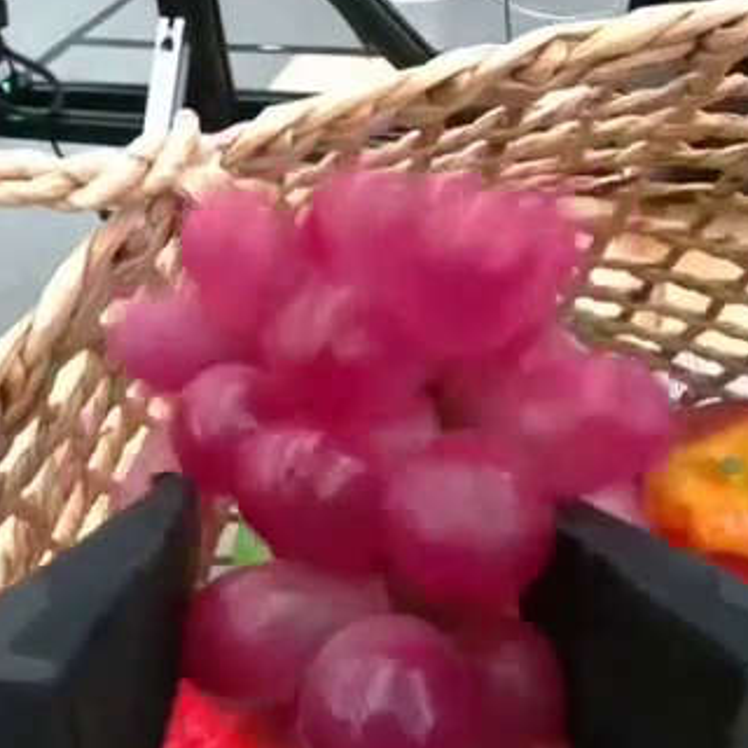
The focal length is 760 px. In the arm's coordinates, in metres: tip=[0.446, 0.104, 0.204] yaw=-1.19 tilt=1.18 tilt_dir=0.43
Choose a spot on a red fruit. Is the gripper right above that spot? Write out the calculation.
Red fruit: pixel (272, 606)
Spot straight below the gripper: (362, 502)
Offset right in the picture: about -0.012 m
Offset up in the picture: about -0.019 m
Picture right, in the arm's axes = (cos(yaw), sin(yaw)) = (cos(-1.19), sin(-1.19)) = (0.372, -0.928)
Picture up, in the arm's axes = (-sin(yaw), cos(yaw)) = (0.928, 0.372)
Move = offset right * picture right + offset up * picture up = -0.012 * (0.372, -0.928) + (-0.019) * (0.928, 0.372) = (-0.022, 0.004) m
Goal = tip + move = (0.446, 0.104) + (-0.022, 0.004) = (0.424, 0.108) m
Length of the move = sqrt((-0.022)^2 + 0.004^2) = 0.022 m
Lined up (within 0.02 m)? 0.022 >= 0.02, so no
